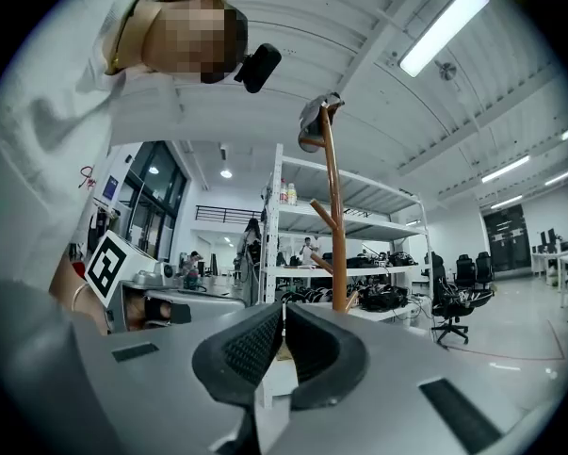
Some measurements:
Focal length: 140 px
Q: In this picture, how far from the camera is the pole at (338, 228)? [feet]
A: About 1 ft
